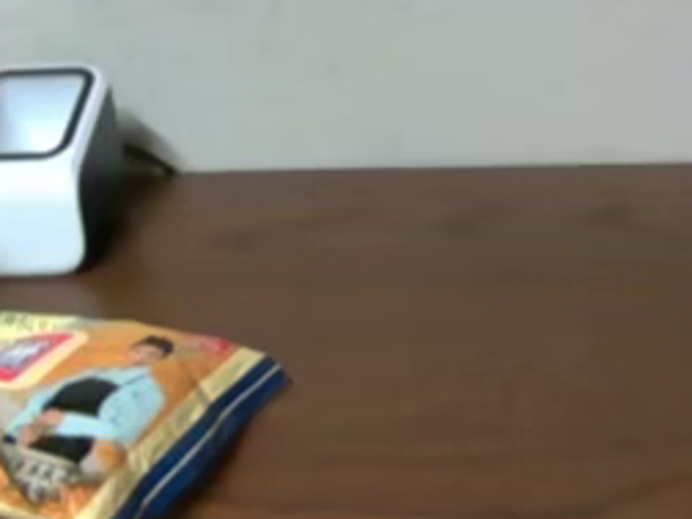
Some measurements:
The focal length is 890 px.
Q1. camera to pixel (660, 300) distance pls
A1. Approx. 44.2cm

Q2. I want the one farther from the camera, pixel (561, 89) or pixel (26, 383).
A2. Pixel (561, 89)

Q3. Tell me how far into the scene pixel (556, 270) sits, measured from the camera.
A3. Approx. 47.6cm

